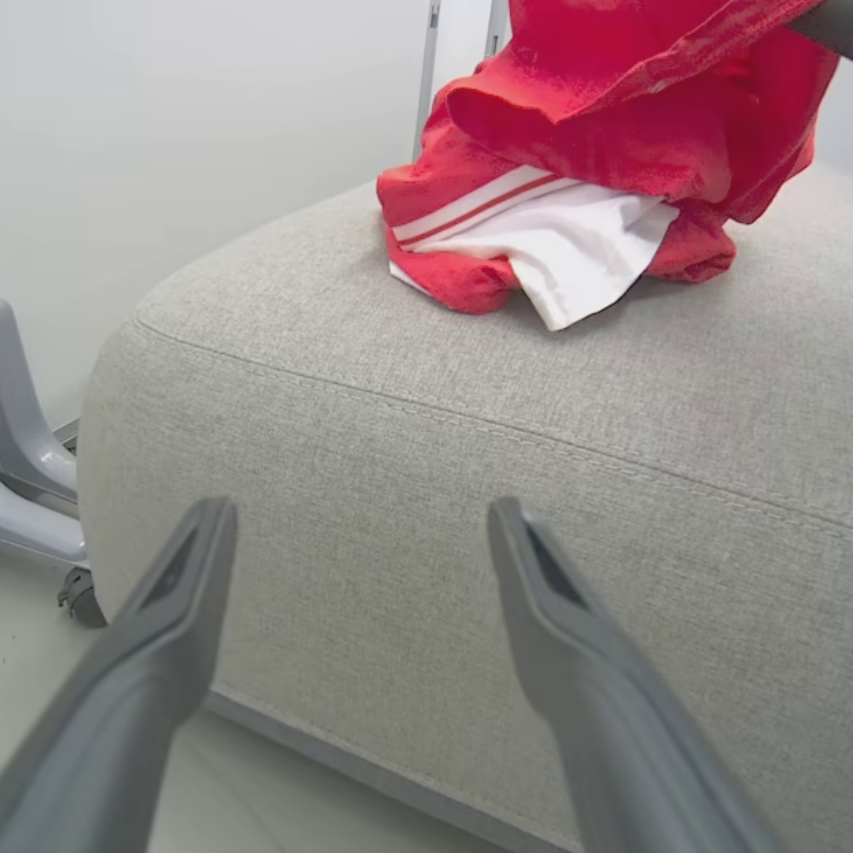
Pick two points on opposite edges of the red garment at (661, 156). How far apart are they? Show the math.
Actual span ≈ 18.8 cm
Edges: (420, 156), (811, 156)
Span in the image = 811 − 420 = 391 px
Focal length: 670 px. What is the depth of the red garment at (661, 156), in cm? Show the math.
Distance = focal length × actual span / span in the image = 670 × 18.8 / 391 = 32.2 cm
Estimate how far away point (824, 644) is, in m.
0.244
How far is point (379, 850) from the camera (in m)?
0.457
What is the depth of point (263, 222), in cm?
96.2
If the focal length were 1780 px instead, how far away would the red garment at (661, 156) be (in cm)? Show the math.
Distance = focal length × actual span / span in the image = 1780 × 18.8 / 391 = 85.6 cm
